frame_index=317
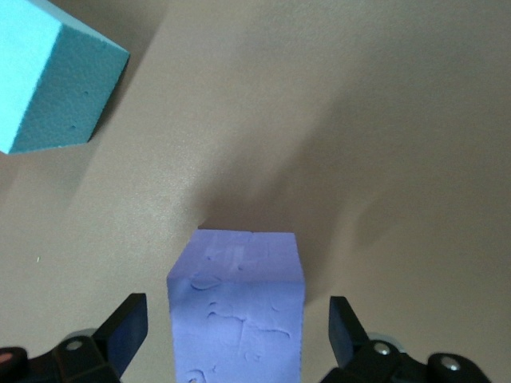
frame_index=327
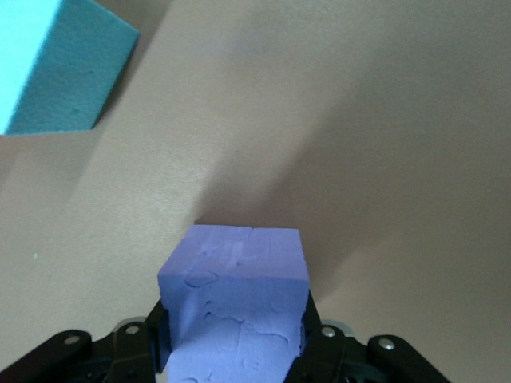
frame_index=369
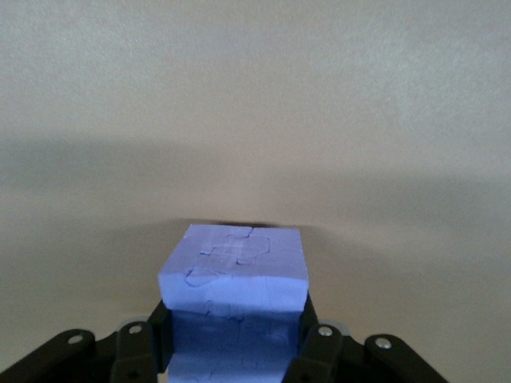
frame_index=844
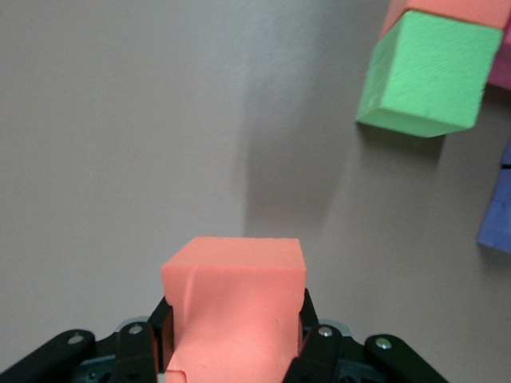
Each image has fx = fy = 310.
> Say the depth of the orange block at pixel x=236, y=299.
0.132 meters.
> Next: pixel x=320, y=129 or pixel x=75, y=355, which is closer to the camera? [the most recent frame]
Pixel x=75, y=355.
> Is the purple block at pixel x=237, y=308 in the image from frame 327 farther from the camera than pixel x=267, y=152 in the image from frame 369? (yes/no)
No.
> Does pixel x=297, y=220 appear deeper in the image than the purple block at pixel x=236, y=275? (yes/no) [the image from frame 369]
Yes.
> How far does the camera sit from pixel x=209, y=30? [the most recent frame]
0.257 meters.
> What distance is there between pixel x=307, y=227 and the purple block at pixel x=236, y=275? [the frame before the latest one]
0.087 meters.
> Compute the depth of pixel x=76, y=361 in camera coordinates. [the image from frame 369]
0.099 meters.
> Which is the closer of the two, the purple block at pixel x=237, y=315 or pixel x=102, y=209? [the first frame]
The purple block at pixel x=237, y=315.
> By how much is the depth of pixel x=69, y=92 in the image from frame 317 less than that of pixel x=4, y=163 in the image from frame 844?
0.140 meters.
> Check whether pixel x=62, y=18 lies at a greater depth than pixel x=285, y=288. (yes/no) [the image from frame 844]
Yes.
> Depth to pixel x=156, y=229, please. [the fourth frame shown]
0.277 meters.
